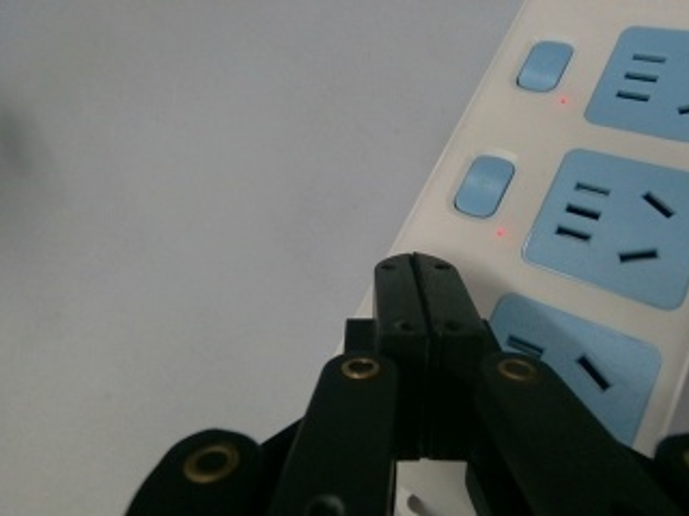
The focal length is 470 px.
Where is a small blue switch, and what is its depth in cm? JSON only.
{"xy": [489, 177], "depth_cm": 12.3}
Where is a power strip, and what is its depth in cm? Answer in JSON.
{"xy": [580, 205], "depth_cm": 11.2}
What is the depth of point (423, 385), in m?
0.078
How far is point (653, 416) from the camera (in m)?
0.090
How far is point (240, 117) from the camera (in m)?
0.208
